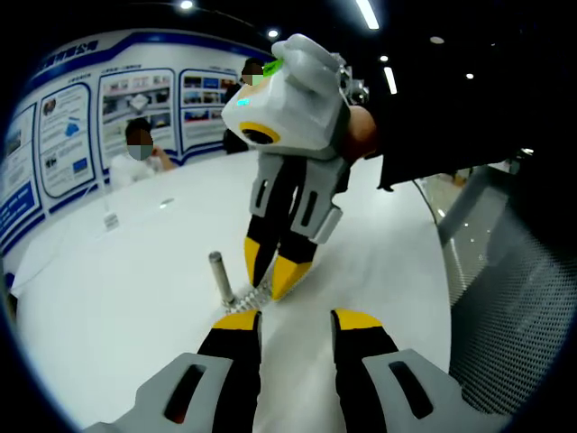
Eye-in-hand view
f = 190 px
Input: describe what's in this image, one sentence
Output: A fisheye wrist view shows two yellow-tipped grippers over a white table with small metallic-looking parts, with people and wall posters in the background.
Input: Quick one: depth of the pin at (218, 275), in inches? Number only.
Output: 5.8
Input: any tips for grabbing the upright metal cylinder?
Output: Close the fingertips gently around its sides and lift straight up, keeping clear of the other gripper.
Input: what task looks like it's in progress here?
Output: A second gripper with yellow fingertips seems to be picking up or placing a small silvery part on the white table.
